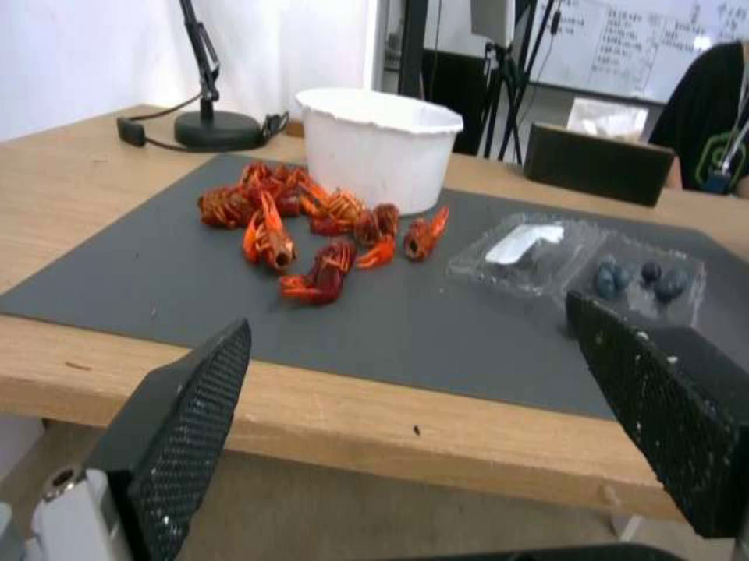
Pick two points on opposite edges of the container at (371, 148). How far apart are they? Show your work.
Actual size: about 18.4 cm
Opposite edges: (304, 133), (447, 165)
Size in pixels = sqrt((447 - 304)^2 + (165 - 133)^2) = 147 px
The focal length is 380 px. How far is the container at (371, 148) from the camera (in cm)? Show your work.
Depth = focal length * actual size / size in pixels = 380 * 18.4 / 147 = 47.6 cm
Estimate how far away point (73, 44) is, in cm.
75.9
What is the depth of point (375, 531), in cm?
106.7
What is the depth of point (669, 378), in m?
0.079
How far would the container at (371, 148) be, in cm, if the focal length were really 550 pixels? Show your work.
Depth = focal length * actual size / size in pixels = 550 * 18.4 / 147 = 68.8 cm
